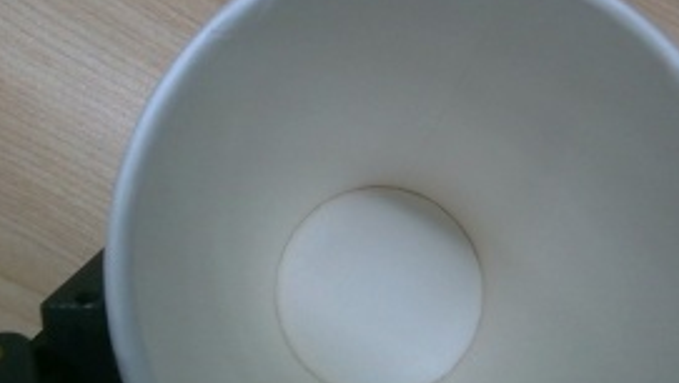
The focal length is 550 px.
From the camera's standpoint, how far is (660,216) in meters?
0.072

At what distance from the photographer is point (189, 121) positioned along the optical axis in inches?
2.63

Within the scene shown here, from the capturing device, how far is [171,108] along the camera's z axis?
63 mm

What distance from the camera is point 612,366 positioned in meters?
0.077

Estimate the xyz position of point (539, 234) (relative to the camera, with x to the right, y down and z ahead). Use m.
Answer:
(0.036, 0.008, 0.096)

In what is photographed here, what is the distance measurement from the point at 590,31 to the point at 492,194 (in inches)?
1.73

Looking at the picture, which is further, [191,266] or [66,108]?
[66,108]

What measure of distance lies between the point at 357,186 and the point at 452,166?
0.031 metres

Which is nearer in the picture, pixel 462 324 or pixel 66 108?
pixel 462 324

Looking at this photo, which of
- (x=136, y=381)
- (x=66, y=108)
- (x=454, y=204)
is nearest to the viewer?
(x=136, y=381)

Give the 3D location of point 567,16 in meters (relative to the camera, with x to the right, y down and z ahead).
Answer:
(0.029, -0.023, 0.067)

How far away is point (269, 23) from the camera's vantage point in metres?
0.069

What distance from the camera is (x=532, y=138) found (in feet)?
0.283

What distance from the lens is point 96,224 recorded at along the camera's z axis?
6.13 inches

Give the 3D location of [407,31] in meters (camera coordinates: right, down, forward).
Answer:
(0.010, -0.023, 0.076)

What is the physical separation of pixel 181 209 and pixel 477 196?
64 mm

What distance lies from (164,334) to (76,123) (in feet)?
0.389

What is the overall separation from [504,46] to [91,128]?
0.129 metres

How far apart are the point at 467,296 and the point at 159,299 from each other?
0.270ft

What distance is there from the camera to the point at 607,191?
0.258ft

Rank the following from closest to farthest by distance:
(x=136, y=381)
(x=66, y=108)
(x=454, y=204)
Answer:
(x=136, y=381)
(x=454, y=204)
(x=66, y=108)

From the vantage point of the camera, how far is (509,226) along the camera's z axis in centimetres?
10.5
